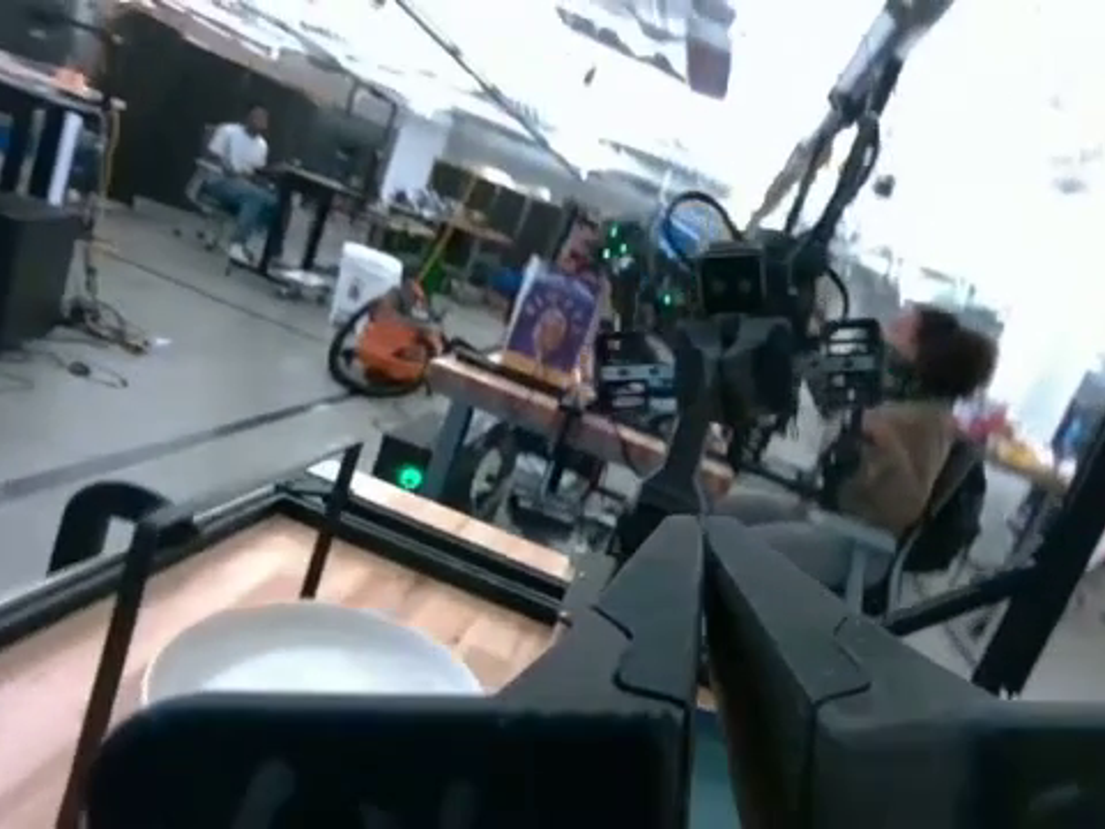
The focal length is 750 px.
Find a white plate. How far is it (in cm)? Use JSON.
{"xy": [300, 645], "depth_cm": 47.0}
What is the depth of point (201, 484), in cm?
242.9
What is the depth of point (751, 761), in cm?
7.9
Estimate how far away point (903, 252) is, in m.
4.257
